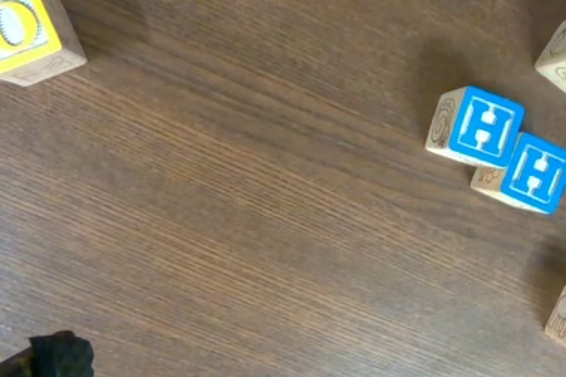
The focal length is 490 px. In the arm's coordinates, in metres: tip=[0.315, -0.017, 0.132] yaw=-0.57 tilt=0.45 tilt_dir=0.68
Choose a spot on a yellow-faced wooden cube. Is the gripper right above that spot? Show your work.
Yellow-faced wooden cube: pixel (15, 21)
Spot straight below the gripper: (281, 244)
Gap right in the picture ≈ -0.105 m
Gap up in the picture ≈ 0.092 m
Picture right, in the arm's axes = (cos(yaw), sin(yaw)) = (cos(-0.57), sin(-0.57)) = (0.842, -0.540)
Picture up, in the arm's axes = (-sin(yaw), cos(yaw)) = (0.540, 0.842)
Move = gap right * picture right + gap up * picture up = -0.105 * (0.842, -0.540) + 0.092 * (0.540, 0.842) = (-0.039, 0.134) m
Target = tip + move = (0.315, -0.017) + (-0.039, 0.134) = (0.276, 0.117) m
Length of the move = sqrt((-0.039)^2 + 0.134^2) = 0.140 m
Lined up (within 0.02 m)? 0.140 >= 0.02, so no
